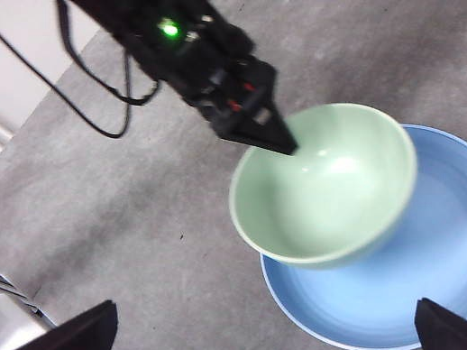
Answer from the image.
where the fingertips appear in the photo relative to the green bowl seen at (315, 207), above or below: below
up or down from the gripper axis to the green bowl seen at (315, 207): down
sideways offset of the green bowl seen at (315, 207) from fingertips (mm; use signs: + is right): +41
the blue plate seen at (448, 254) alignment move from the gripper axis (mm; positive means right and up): (+139, -69)
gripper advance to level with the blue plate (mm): 175
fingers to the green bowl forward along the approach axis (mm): 212
